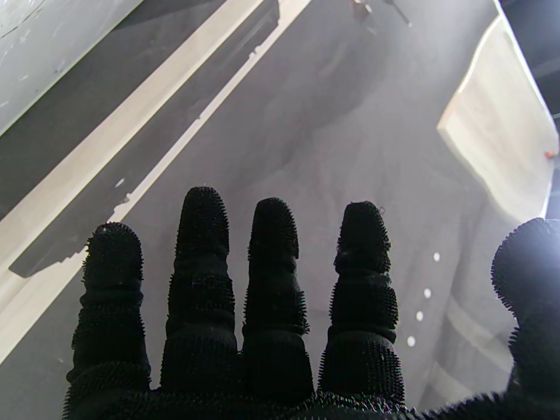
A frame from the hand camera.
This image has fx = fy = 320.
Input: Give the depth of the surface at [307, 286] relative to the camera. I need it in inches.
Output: 22.3 inches
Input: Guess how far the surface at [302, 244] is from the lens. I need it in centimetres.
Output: 56.6 centimetres
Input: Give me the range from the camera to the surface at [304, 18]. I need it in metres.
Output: 0.601 metres
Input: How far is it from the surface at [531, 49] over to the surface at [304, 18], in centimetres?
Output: 340.7 centimetres
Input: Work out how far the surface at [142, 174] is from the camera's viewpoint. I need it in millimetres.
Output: 435 millimetres
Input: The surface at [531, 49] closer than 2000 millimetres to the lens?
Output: no
